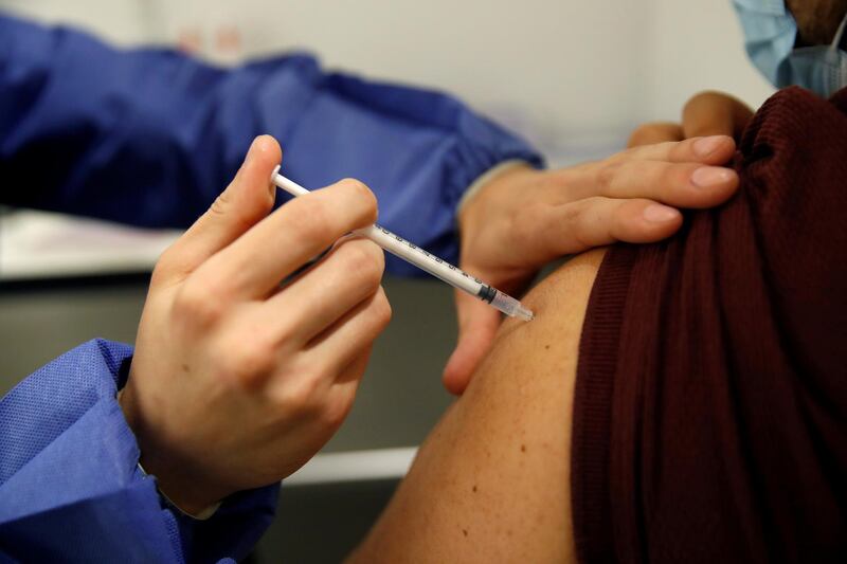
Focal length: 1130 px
Question: I'd like the real length of the syringe located at x=424, y=259, please.
Answer: Approximately 9.8cm.

